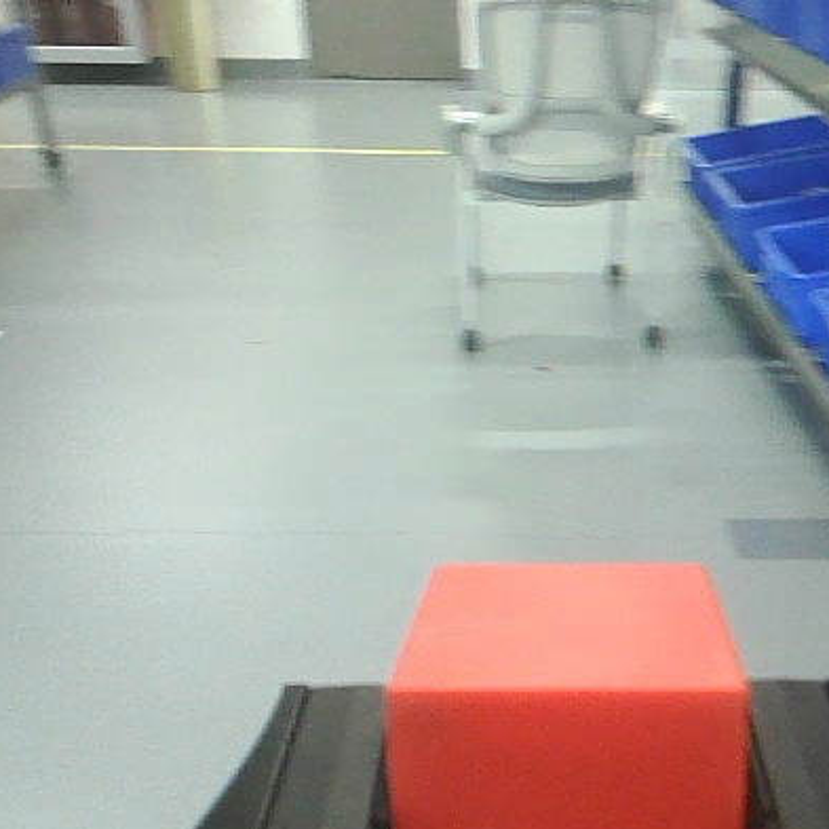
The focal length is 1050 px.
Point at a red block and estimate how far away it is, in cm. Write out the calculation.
Position in the image: (568, 701)
Edge pixels: (391, 777), (745, 777)
Size in pixels = 745 - 391 = 354 px
Physical size ≈ 3.4 cm
Distance from the camera = focal length · physical size / size in pixels = 1050 · 3.4 / 354 = 10.1 cm
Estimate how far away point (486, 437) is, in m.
2.213
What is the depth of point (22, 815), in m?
1.349
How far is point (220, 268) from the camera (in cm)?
309.3
